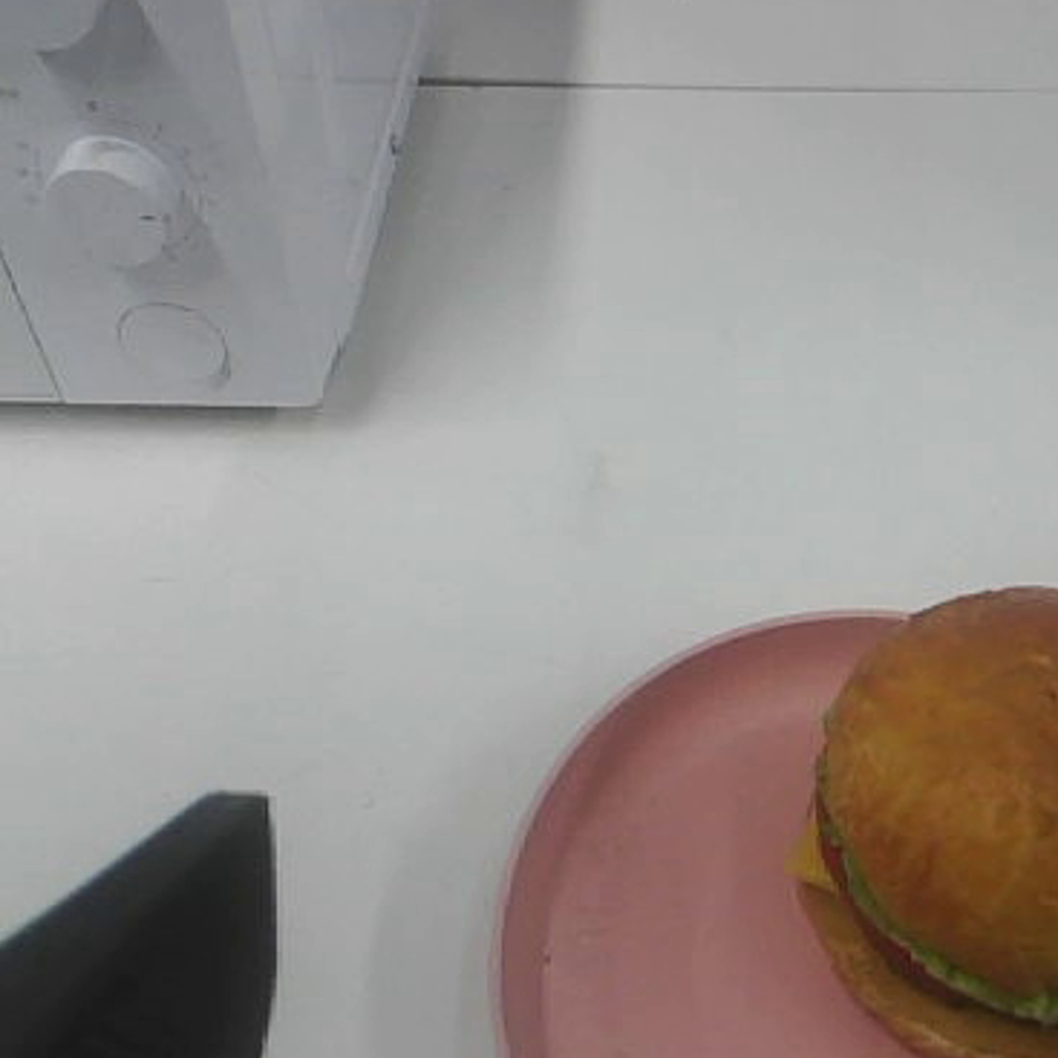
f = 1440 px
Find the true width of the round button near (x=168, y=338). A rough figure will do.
0.03 m

